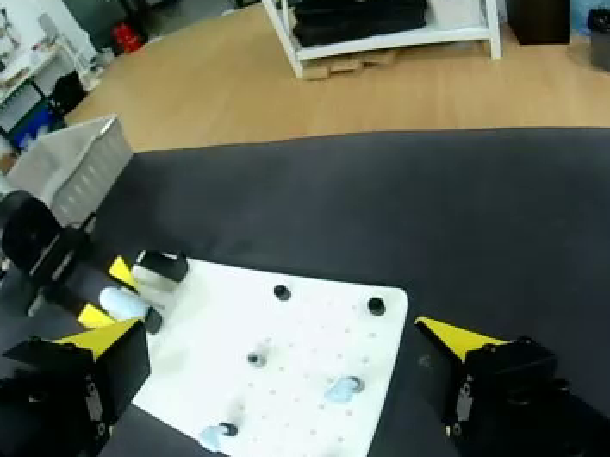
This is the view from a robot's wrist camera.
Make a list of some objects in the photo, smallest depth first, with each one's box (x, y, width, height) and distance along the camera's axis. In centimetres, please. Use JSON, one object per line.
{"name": "white plastic basket", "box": [7, 116, 126, 108], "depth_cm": 47.2}
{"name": "white metal shelf", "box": [296, 24, 195, 38], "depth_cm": 165.8}

